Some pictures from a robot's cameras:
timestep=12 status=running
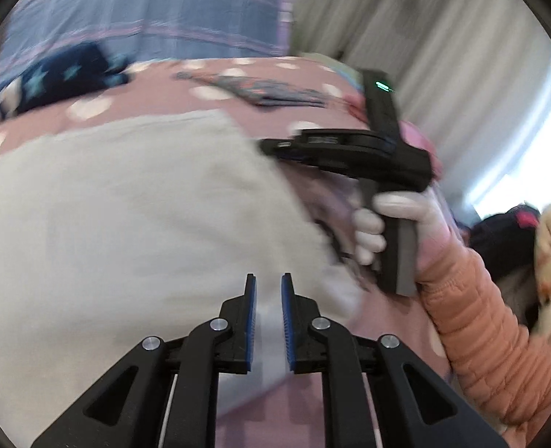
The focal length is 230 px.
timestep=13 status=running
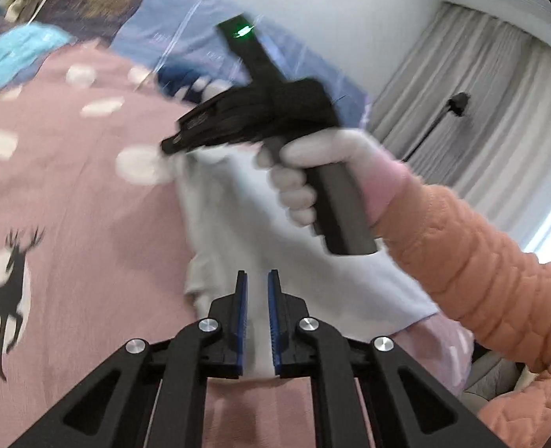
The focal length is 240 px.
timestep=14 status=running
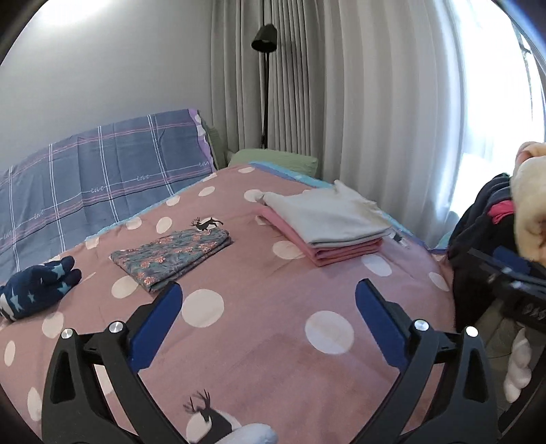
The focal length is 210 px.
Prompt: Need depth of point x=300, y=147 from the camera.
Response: The depth is 1.055 metres.

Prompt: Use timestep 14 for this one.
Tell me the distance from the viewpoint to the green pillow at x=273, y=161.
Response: Approximately 0.958 metres.

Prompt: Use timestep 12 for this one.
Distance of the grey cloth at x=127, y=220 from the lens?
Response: Maybe 0.136 metres.

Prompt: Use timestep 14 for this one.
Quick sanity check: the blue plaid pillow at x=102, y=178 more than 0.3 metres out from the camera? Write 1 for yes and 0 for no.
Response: 1

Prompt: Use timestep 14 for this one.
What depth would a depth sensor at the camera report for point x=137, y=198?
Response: Approximately 0.842 metres.

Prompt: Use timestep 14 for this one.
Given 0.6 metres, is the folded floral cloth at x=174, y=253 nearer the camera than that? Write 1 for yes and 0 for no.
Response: 1

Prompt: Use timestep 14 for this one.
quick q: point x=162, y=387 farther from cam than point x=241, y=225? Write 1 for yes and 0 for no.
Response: 0

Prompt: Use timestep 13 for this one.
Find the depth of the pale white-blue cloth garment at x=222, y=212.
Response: Depth: 0.208 metres.

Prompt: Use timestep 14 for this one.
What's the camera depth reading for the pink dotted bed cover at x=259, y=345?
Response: Looks like 0.233 metres.

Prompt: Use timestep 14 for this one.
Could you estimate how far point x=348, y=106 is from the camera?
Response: Maybe 0.844 metres.

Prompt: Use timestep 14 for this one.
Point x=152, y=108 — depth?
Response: 1.012 metres from the camera.

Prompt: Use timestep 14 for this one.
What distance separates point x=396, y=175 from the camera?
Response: Maybe 0.855 metres.

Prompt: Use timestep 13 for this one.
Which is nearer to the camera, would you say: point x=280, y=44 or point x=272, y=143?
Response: It's point x=272, y=143.

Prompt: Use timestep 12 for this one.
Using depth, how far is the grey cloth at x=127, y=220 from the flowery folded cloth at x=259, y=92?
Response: 0.271 metres

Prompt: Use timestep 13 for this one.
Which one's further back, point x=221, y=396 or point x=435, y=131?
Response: That would be point x=435, y=131.

